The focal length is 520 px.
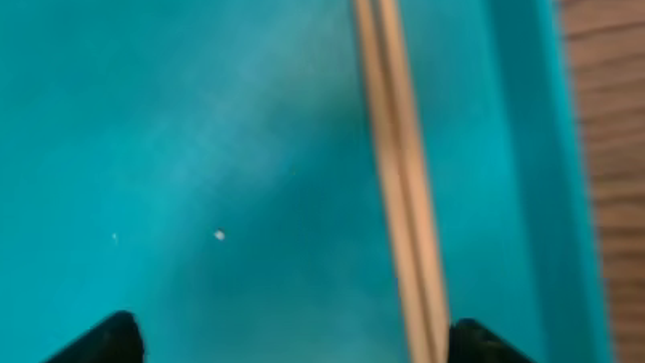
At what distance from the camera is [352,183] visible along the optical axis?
170 mm

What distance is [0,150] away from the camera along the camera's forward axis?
16.6 centimetres

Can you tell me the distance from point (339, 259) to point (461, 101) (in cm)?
6.4

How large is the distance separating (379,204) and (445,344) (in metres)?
0.050

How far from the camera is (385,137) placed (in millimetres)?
167

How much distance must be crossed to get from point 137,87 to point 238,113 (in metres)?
0.034

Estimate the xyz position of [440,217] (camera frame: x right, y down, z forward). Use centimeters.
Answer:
(3.8, 1.1, 17.2)

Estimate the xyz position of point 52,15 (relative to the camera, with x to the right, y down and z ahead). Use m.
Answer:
(-0.087, -0.054, 0.161)

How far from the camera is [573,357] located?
0.173m

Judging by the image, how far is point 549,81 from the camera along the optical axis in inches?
6.06

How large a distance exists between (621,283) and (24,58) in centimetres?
20.9

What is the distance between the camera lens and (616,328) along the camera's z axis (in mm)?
179

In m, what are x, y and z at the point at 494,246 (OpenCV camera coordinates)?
(0.056, 0.021, 0.173)

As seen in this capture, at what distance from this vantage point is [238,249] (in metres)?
0.172

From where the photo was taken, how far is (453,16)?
6.45 inches

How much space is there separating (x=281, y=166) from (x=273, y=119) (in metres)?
0.015

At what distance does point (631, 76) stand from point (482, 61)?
4.9 cm

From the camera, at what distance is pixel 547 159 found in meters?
0.161
